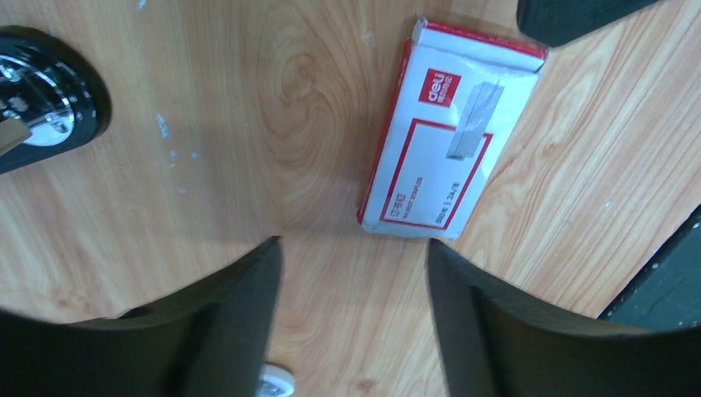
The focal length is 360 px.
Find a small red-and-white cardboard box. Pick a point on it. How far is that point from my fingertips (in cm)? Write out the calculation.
Where the fingertips would meet: at (353, 243), depth: about 14.9 cm
Small red-and-white cardboard box: at (450, 161), depth: about 11.9 cm
Forward = object depth - fingertip depth = 11.9 - 14.9 = -3.0 cm
Right of the fingertips: about 3.3 cm
Down from the fingertips: about -3.1 cm
Total distance = sqrt(forward^2 + right^2 + down^2) = sqrt((-3.0)^2 + 3.3^2 + (-3.1)^2) = 5.4 cm
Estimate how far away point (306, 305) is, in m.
0.18
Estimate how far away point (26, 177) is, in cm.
13.3
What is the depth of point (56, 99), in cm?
10.5
